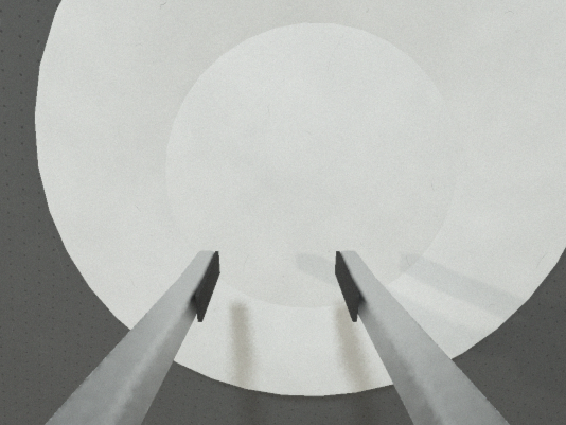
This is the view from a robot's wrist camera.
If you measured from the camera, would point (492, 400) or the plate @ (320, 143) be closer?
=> That's the plate @ (320, 143).
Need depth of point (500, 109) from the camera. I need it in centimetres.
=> Point (500, 109) sits about 13.8 cm away.
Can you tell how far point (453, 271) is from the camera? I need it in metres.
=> 0.169 m or so.
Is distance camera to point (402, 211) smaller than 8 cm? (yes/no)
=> No.
